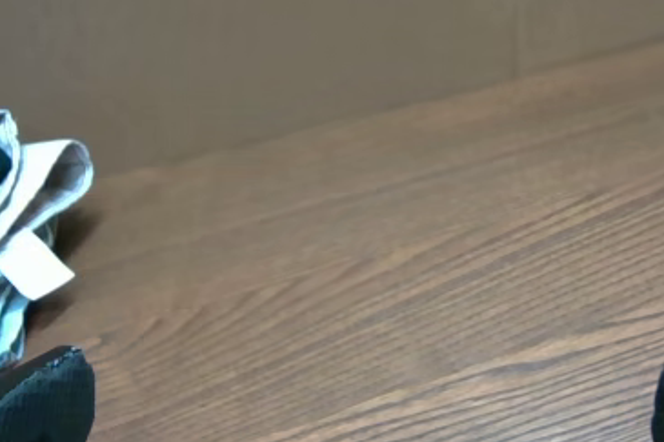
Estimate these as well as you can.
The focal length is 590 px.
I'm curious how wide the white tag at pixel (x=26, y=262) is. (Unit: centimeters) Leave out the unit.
4.6
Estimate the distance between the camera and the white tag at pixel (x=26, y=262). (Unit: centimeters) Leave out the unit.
39.5
